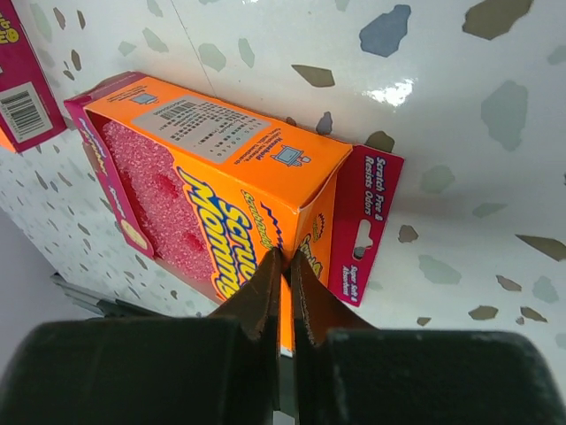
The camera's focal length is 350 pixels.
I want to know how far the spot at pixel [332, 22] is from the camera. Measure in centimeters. 11.8 cm
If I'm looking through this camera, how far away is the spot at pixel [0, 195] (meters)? 0.517 m
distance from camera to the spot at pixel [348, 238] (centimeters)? 16.7 cm
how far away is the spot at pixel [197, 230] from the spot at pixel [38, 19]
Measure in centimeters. 16.7 cm
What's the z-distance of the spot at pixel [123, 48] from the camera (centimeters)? 18.1 cm
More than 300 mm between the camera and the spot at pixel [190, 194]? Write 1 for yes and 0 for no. 0
